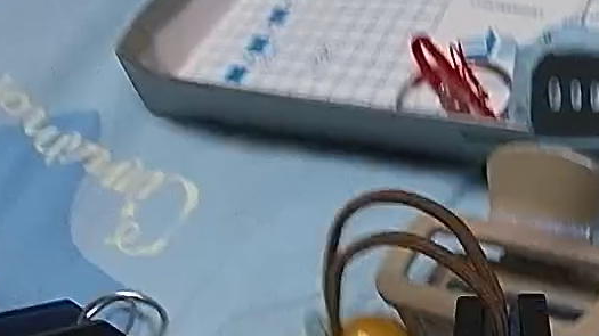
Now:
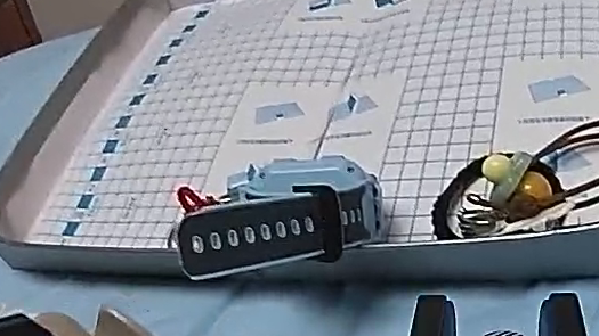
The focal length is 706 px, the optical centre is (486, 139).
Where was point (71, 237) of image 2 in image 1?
[241, 82]
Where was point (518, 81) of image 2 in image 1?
out of view
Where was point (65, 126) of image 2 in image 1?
out of view
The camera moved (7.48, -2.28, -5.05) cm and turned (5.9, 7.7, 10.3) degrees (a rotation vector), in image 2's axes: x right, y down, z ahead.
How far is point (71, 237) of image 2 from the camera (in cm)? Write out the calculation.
Same point in image 1: (241, 82)
Lens distortion: too large to triangulate
Estimated depth ≈ 32.9 cm
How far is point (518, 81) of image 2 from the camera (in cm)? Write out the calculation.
Same point in image 1: out of view, so can't triangulate
Estimated depth ≈ 33.9 cm
